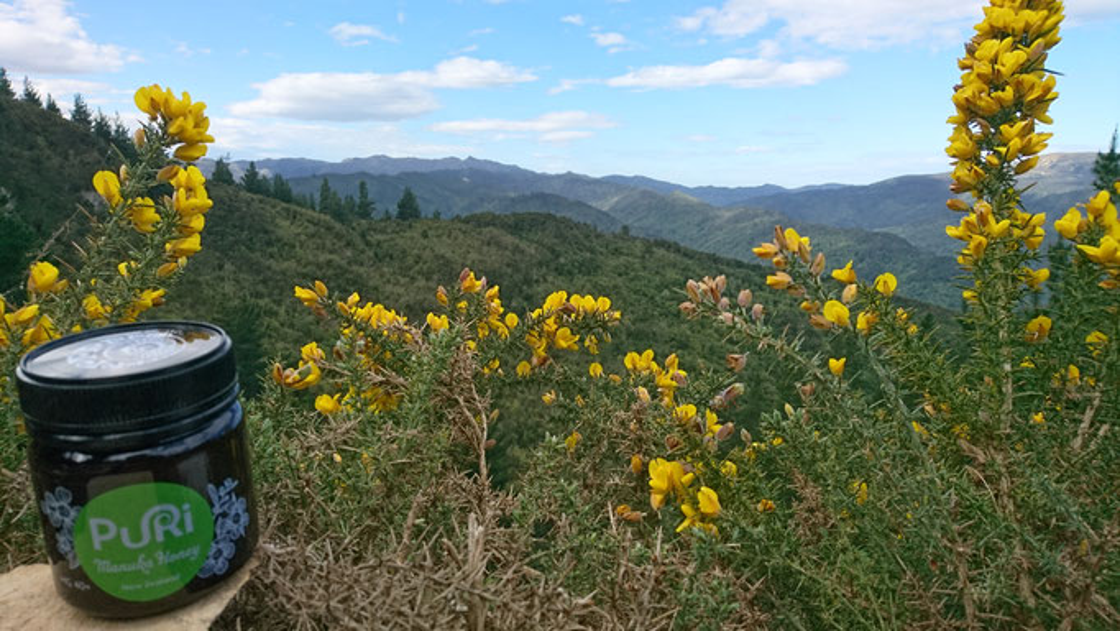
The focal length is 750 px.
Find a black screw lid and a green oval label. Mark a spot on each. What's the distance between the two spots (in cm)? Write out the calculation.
Black screw lid: pixel (127, 383), depth: about 23.2 cm
Green oval label: pixel (143, 539), depth: about 24.4 cm
Difference in the image plane: about 5.2 cm
Depth difference = 24.4 - 23.2 = 1.2 cm
Distance = sqrt(difference in the image plane^2 + depth difference^2) = sqrt(5.2^2 + 1.2^2) = 5.3 cm
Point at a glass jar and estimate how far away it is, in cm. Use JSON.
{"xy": [138, 464], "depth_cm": 23.8}
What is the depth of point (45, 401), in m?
0.234
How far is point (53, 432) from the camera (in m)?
0.237
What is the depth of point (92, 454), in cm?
23.6
